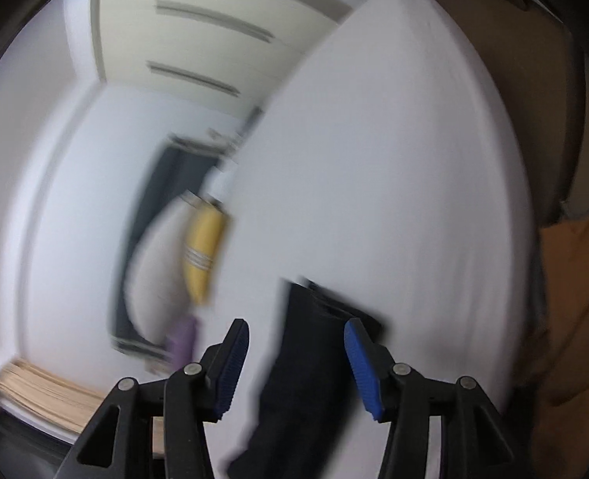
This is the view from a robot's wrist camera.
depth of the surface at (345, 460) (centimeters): 16.1
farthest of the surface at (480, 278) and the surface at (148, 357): surface at (148, 357)
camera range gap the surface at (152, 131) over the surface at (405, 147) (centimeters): 189.8
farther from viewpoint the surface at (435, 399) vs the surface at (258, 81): surface at (258, 81)
